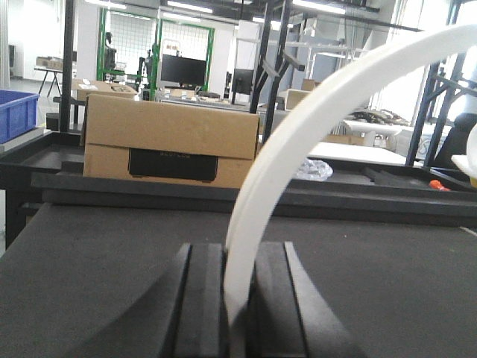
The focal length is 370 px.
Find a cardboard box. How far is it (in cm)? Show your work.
Position in the image: (141, 141)
Opposite edges: (86, 135), (255, 149)
Size in pixels = √((255 − 86)² + (149 − 135)²) = 170 px
Real size ≈ 44.7 cm
Depth = focal length × real size / size in pixels = 370 × 44.7 / 170 = 97.3 cm
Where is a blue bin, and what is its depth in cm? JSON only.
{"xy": [17, 104], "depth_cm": 149.3}
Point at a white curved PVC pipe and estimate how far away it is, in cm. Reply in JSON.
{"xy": [348, 87], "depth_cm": 8.4}
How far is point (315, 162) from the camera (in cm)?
180.9
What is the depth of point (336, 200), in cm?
109.3
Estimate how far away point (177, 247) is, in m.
0.792
